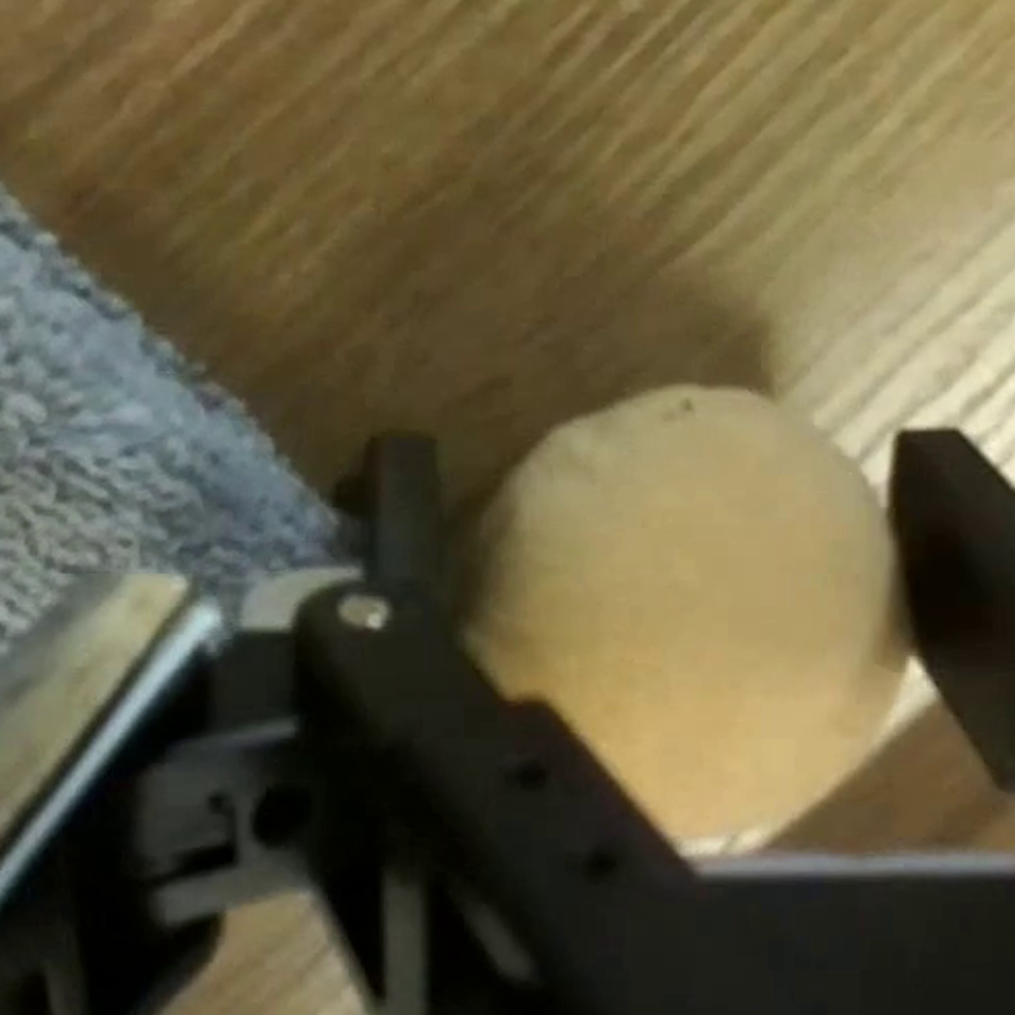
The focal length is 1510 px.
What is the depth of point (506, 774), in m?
0.100
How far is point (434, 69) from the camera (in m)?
0.163
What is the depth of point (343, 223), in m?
0.165
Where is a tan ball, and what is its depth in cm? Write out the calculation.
Location: (683, 568)
Opposite edges: (535, 450), (871, 745)
Apparent size = sqrt((871 - 535)^2 + (745 - 450)^2) = 447 px
Actual size ≈ 4.4 cm
Depth = focal length * actual size / apparent size = 1510 * 4.4 / 447 = 14.9 cm
